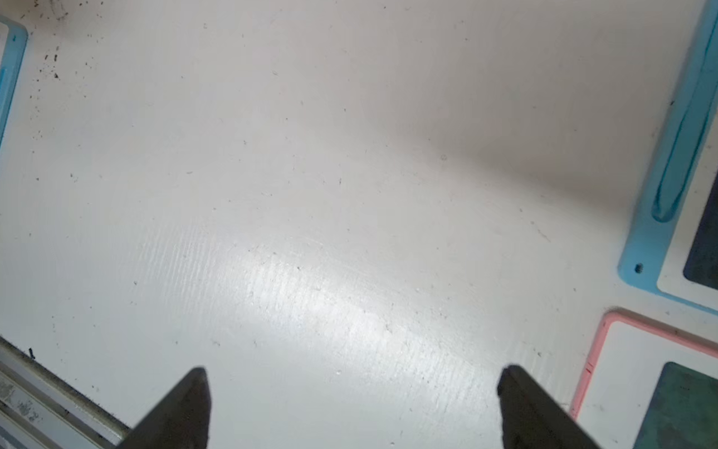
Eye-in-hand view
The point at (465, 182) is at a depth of 0.218 m.
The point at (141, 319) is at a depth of 0.279 m.
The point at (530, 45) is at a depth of 0.202 m.
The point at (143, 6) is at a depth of 0.254 m.
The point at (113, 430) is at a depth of 0.294 m.
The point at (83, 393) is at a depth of 0.300 m.
